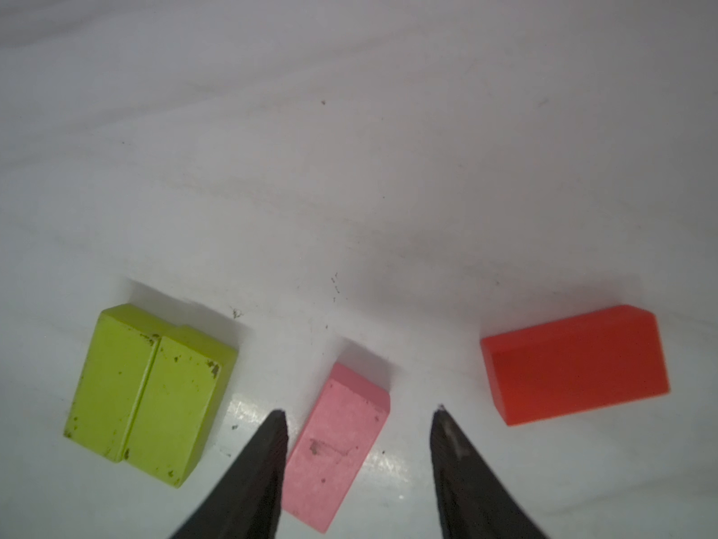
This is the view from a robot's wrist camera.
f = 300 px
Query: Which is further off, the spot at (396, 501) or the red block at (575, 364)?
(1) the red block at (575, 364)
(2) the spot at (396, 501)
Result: (2) the spot at (396, 501)
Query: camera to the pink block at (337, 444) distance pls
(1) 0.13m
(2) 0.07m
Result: (1) 0.13m
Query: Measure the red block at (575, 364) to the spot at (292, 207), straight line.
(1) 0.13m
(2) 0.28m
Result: (1) 0.13m
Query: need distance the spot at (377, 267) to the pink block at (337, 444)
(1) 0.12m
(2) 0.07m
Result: (2) 0.07m
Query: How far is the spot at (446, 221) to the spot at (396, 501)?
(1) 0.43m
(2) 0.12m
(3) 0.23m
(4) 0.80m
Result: (2) 0.12m
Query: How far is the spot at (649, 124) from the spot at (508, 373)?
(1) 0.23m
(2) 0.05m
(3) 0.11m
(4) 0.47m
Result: (3) 0.11m
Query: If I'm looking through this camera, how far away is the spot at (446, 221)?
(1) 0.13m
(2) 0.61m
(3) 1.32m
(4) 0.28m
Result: (1) 0.13m
